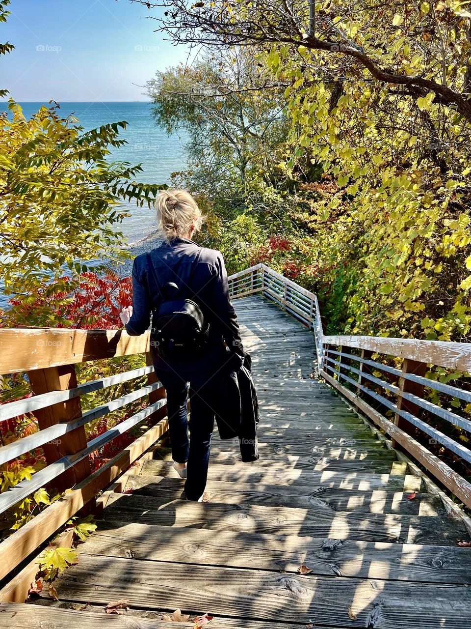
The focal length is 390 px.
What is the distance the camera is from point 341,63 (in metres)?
3.54

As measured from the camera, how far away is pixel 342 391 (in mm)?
5695

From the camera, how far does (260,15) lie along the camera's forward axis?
3.31 m

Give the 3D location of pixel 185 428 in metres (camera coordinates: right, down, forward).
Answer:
(-0.34, 0.79, 2.70)

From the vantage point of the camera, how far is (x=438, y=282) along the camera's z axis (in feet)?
15.7

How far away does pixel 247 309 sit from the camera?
478 inches

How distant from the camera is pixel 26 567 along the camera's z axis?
5.17 feet

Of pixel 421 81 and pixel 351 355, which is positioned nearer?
pixel 421 81

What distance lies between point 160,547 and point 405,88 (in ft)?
13.8

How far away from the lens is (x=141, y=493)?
2578 millimetres

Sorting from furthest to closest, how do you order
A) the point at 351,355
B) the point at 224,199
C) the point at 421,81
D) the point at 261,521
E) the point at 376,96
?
the point at 224,199
the point at 351,355
the point at 376,96
the point at 421,81
the point at 261,521

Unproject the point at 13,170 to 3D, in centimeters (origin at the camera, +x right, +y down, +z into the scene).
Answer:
(-166, -108, 293)

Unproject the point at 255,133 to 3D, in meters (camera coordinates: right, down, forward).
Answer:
(0.91, -8.04, 17.38)

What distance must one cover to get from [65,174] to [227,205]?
618 inches

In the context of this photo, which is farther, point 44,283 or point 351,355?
point 351,355

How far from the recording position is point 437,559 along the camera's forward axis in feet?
5.76

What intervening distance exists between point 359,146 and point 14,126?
11.2 ft

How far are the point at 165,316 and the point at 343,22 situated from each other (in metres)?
3.44

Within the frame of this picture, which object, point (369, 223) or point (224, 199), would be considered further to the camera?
point (224, 199)

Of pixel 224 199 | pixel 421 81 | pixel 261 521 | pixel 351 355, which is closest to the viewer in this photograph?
pixel 261 521

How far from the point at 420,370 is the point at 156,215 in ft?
7.28

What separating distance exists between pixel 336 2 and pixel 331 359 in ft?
14.8

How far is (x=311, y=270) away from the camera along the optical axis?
463 inches
